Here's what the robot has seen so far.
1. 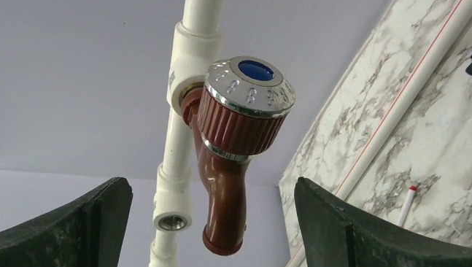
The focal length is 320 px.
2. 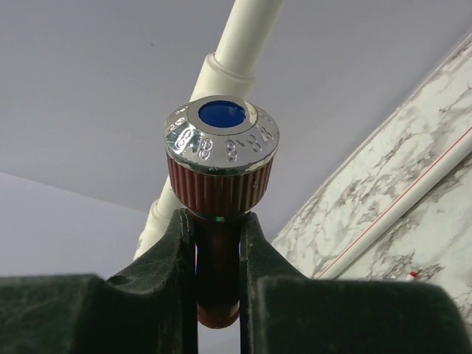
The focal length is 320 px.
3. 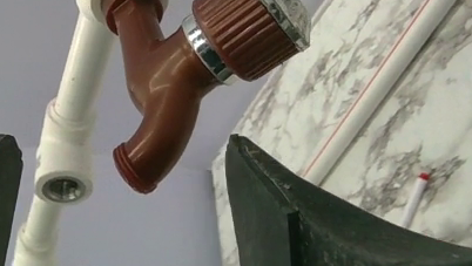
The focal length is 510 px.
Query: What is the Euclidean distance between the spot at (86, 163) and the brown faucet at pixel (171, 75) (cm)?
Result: ~16.1 cm
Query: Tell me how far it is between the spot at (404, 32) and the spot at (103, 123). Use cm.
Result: ~57.5 cm
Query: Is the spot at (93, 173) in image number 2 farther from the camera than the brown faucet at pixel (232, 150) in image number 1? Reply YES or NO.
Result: YES
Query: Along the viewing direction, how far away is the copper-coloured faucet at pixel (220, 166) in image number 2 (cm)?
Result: ~9.5 cm
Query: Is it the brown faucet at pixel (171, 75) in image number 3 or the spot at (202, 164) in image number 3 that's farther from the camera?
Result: the spot at (202, 164) in image number 3
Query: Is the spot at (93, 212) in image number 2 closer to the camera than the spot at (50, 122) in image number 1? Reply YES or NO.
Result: NO
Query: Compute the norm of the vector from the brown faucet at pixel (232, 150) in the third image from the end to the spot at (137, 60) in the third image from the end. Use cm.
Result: ~60.0 cm
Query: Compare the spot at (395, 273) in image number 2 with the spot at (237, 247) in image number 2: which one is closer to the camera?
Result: the spot at (237, 247) in image number 2
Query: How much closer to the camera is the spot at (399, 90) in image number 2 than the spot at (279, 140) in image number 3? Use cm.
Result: 23.2 cm
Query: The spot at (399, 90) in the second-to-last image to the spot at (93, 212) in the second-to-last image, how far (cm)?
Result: ~85.0 cm
